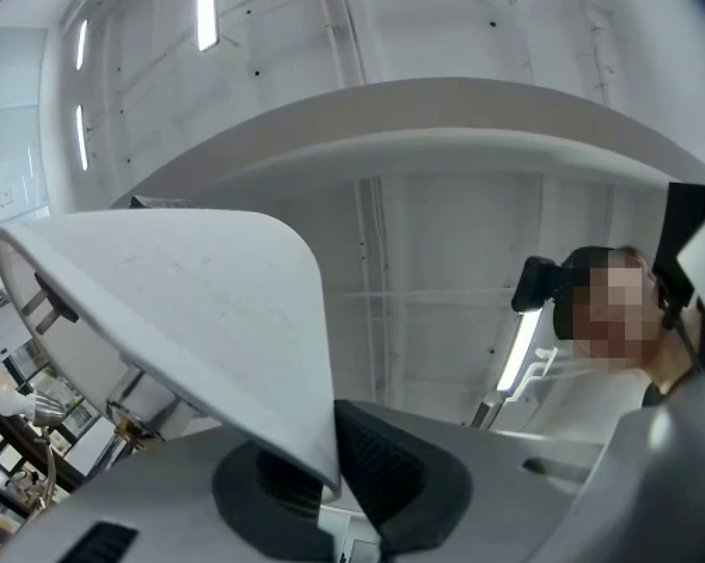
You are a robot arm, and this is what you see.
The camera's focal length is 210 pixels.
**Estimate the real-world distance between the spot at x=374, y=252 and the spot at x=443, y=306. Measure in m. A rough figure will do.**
Approximately 1.0 m

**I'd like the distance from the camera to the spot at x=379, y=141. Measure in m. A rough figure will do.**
Approximately 0.8 m

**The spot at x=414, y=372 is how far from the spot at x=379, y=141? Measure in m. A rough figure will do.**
Approximately 2.8 m

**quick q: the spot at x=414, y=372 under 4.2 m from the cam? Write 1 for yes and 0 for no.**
1

